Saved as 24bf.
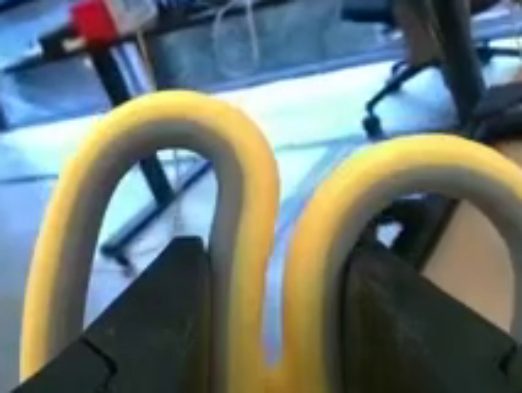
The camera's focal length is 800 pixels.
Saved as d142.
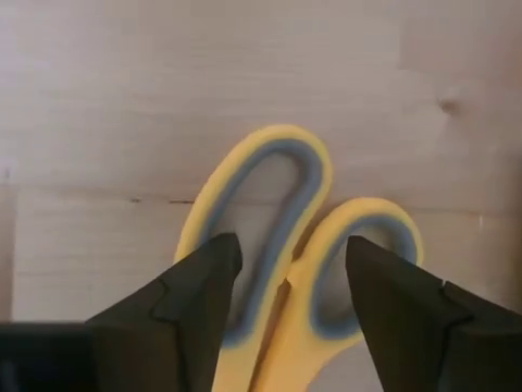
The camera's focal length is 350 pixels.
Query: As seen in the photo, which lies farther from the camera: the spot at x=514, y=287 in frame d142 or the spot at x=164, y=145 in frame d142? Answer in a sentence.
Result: In terms of distance to the camera, between the spot at x=514, y=287 in frame d142 and the spot at x=164, y=145 in frame d142 the larger belongs to the spot at x=514, y=287 in frame d142.
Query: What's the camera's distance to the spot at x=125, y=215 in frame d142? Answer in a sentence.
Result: Along the camera's viewing axis, the spot at x=125, y=215 in frame d142 is 0.3 feet out.
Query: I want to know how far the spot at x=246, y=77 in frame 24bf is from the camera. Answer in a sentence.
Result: The z-distance from the camera to the spot at x=246, y=77 in frame 24bf is 12.7 feet.
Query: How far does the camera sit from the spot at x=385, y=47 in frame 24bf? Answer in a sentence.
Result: The z-distance from the camera to the spot at x=385, y=47 in frame 24bf is 11.5 feet.
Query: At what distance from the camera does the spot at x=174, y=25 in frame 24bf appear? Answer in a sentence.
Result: The distance from the camera to the spot at x=174, y=25 in frame 24bf is 7.3 feet.
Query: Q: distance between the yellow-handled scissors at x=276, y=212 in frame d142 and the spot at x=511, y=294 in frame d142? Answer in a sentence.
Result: A straight line from the yellow-handled scissors at x=276, y=212 in frame d142 to the spot at x=511, y=294 in frame d142 would be 0.3 feet long.
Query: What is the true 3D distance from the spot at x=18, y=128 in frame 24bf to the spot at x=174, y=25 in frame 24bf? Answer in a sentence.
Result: As the crow flies, the spot at x=18, y=128 in frame 24bf to the spot at x=174, y=25 in frame 24bf is 9.7 feet.
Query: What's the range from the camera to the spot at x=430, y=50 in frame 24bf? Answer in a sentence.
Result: The distance between the lens and the spot at x=430, y=50 in frame 24bf is 9.1 feet.
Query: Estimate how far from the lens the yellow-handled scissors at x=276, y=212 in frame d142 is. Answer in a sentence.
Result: In camera coordinates, the yellow-handled scissors at x=276, y=212 in frame d142 has a depth of 0.4 feet.
